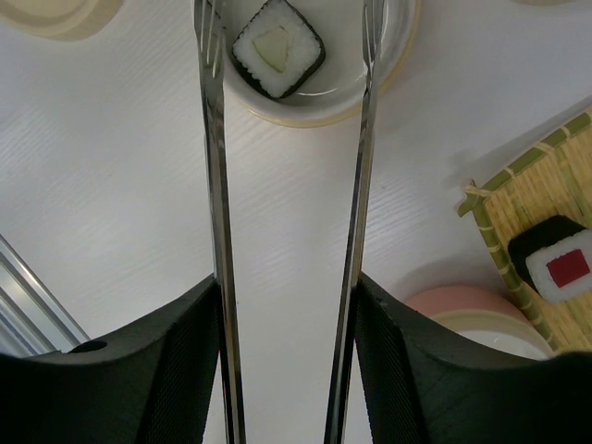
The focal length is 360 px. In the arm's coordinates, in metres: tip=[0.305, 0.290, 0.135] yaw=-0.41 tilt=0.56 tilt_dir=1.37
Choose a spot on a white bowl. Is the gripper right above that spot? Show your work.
White bowl: at (329, 106)
Going straight down, the gripper lands at: (310, 200)
Error right in the picture ≈ 0.012 m
Error up in the picture ≈ 0.064 m
Picture right, in the arm's axes = (cos(yaw), sin(yaw)) = (cos(-0.41), sin(-0.41)) = (0.917, -0.399)
Picture up, in the arm's axes = (-sin(yaw), cos(yaw)) = (0.399, 0.917)
Move = error right × picture right + error up × picture up = 0.012 × (0.917, -0.399) + 0.064 × (0.399, 0.917) = (0.037, 0.054) m
Goal = tip + move = (0.305, 0.290) + (0.037, 0.054) = (0.342, 0.344) m
Length of the move = √(0.037² + 0.054²) = 0.065 m
Lined up (within 0.02 m)? 0.065 ≥ 0.02, so no
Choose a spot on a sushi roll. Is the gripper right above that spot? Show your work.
Sushi roll: at (278, 50)
Going straight down, the gripper lands at: (310, 200)
Error right in the picture ≈ -0.016 m
Error up in the picture ≈ 0.094 m
Picture right, in the arm's axes = (cos(yaw), sin(yaw)) = (cos(-0.41), sin(-0.41)) = (0.917, -0.399)
Picture up, in the arm's axes = (-sin(yaw), cos(yaw)) = (0.399, 0.917)
Move = error right × picture right + error up × picture up = -0.016 × (0.917, -0.399) + 0.094 × (0.399, 0.917) = (0.023, 0.093) m
Goal = tip + move = (0.305, 0.290) + (0.023, 0.093) = (0.328, 0.383) m
Length of the move = √(0.023² + 0.093²) = 0.096 m
Lined up (within 0.02 m)? 0.096 ≥ 0.02, so no
